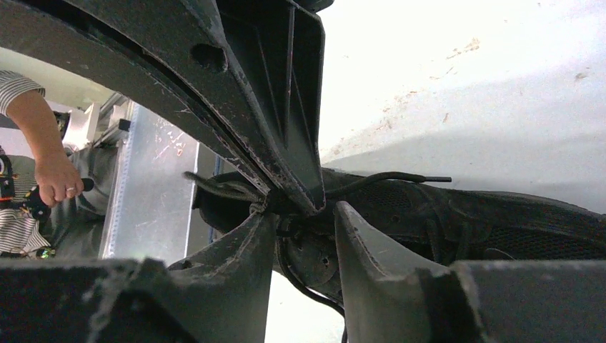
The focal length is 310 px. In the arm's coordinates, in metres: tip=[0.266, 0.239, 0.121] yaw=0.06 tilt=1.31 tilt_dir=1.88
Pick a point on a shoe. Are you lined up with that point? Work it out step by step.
Shoe: pixel (451, 224)
Spot straight below the gripper: (410, 231)
Gap right in the picture ~ 0.054 m
Gap up in the picture ~ -0.009 m, ignoring height (the point only appears above the landing spot because of the viewpoint)
Picture right, in the arm's axes = (cos(yaw), sin(yaw)) = (cos(0.06), sin(0.06)) = (0.998, 0.060)
Picture up, in the arm's axes = (-sin(yaw), cos(yaw)) = (-0.060, 0.998)
Move = gap right * picture right + gap up * picture up = 0.054 * (0.998, 0.060) + (-0.009) * (-0.060, 0.998) = (0.054, -0.006) m
Goal = tip + move = (0.266, 0.239) + (0.054, -0.006) = (0.320, 0.233) m
Distance to move = sqrt(0.054**2 + (-0.006)**2) = 0.054 m
Lined up (within 0.02 m)? 0.054 >= 0.02, so no
